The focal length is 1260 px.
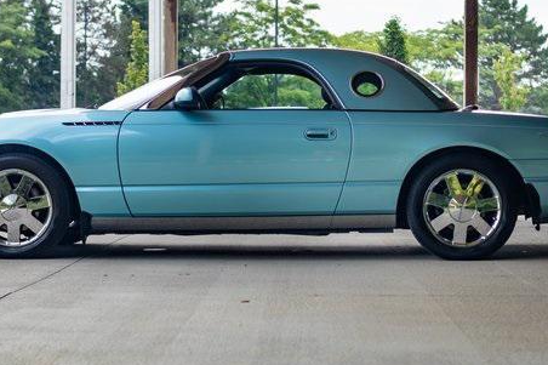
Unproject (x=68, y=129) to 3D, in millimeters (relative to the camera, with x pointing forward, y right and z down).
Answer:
(9178, -1496, -388)

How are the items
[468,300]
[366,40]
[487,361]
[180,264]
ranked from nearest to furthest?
[487,361]
[468,300]
[180,264]
[366,40]

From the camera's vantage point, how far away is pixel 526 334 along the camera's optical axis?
5823 millimetres

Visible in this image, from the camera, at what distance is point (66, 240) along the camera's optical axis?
386 inches

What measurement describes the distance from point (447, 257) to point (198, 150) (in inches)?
77.7

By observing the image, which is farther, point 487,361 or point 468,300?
point 468,300

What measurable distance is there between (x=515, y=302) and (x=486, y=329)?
103cm

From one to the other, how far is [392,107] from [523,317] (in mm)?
3145

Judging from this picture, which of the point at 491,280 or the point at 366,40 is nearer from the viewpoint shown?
the point at 491,280

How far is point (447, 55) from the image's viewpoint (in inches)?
2943

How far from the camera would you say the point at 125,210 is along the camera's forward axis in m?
9.08

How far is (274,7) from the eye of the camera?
62.3 m

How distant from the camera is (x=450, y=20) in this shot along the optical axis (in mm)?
76363

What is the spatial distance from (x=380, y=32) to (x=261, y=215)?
6583 centimetres

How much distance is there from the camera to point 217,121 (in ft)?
29.9

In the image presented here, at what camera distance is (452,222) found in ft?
30.2

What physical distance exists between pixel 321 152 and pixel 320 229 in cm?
56

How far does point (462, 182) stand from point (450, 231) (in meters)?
0.38

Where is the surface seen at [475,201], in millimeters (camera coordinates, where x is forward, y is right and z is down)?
(9133, 1460, 140)

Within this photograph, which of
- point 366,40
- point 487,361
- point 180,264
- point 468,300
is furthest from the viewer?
point 366,40

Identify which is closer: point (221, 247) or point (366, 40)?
point (221, 247)

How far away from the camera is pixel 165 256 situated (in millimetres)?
9688

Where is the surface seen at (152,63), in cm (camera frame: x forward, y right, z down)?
(2032, -196, -192)
